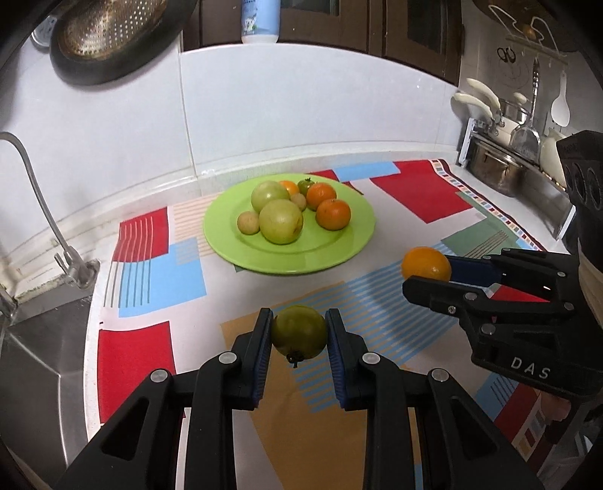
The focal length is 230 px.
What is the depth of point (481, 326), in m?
0.074
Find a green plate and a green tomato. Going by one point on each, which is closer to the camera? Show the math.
Green plate: pixel (332, 256), depth ≈ 23.7 cm
Green tomato: pixel (300, 332), depth ≈ 10.1 cm
Compare the depths: 10.1 < 23.7
Answer: green tomato
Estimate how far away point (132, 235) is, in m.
0.277
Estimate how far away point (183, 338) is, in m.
0.180
